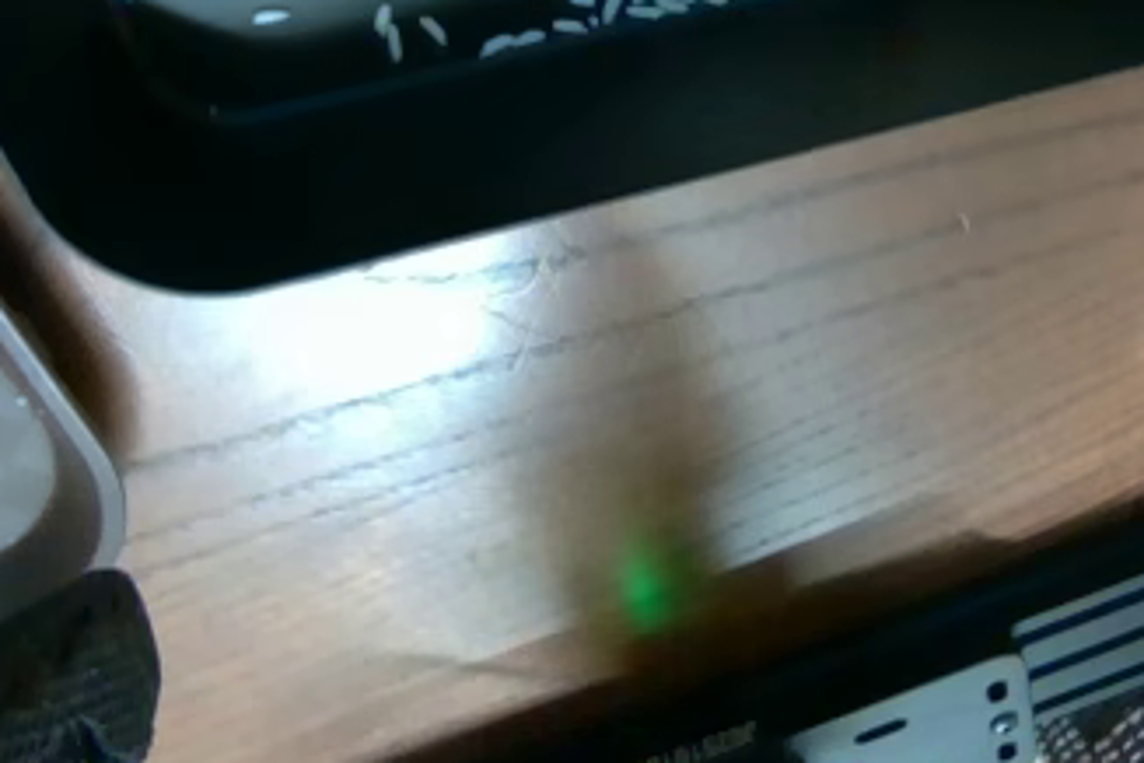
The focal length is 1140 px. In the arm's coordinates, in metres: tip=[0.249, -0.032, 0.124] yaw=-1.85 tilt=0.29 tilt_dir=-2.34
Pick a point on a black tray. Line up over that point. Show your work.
Black tray: pixel (236, 155)
Going straight down, the gripper lands at: (500, 55)
Offset right in the image ~ -0.048 m
Offset up in the image ~ -0.013 m
Image right, in the arm's axes = (cos(yaw), sin(yaw)) = (cos(-1.85), sin(-1.85)) = (-0.276, -0.961)
Image up, in the arm's axes = (-sin(yaw), cos(yaw)) = (0.961, -0.276)
Move = offset right * image right + offset up * image up = -0.048 * (-0.276, -0.961) + (-0.013) * (0.961, -0.276) = (0.001, 0.050) m
New position = tip + move = (0.249, -0.032) + (0.001, 0.050) = (0.250, 0.018) m
Length of the move = sqrt(0.001**2 + 0.050**2) = 0.050 m
Lined up already (within 0.02 m)? 0.050 >= 0.02, so no
